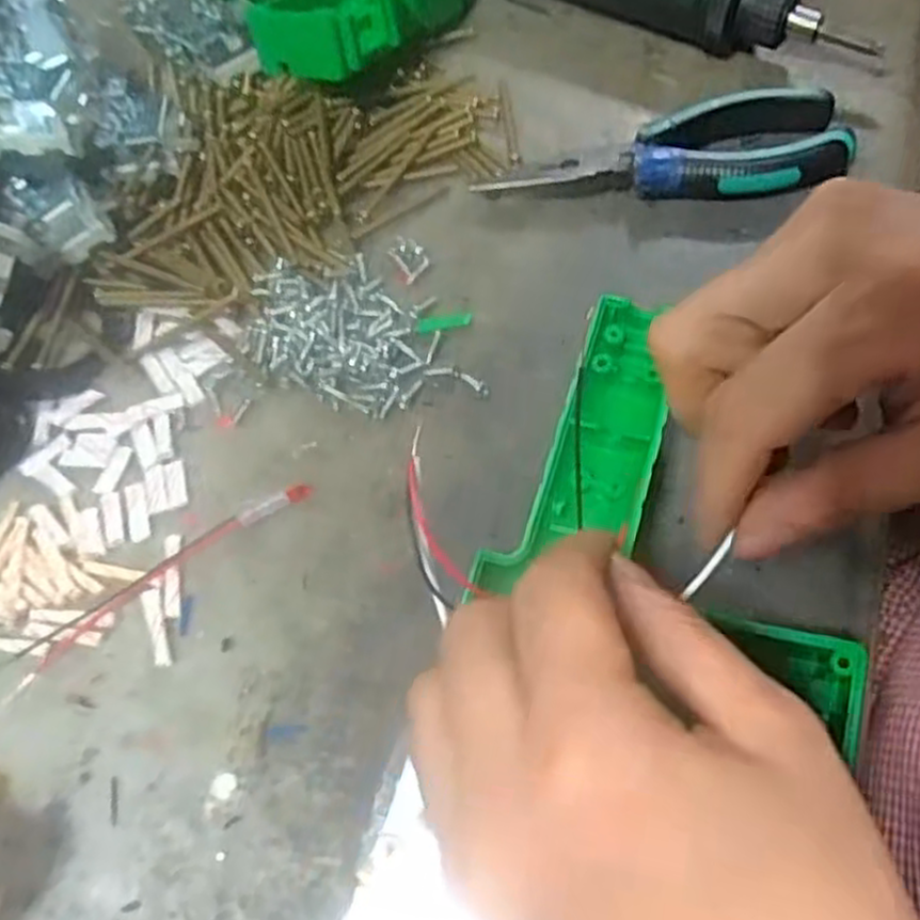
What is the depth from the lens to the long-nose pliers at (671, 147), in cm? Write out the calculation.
Edge pixels: (472, 186), (857, 137)
Actual span across the line of sight ≈ 16.9 cm
Span in pixels = sqrt((857 - 472)^2 + (186 - 137)^2) = 388 px
Focal length ≈ 810 px
Depth = focal length * actual span / span in pixels = 810 * 16.9 / 388 = 35.3 cm
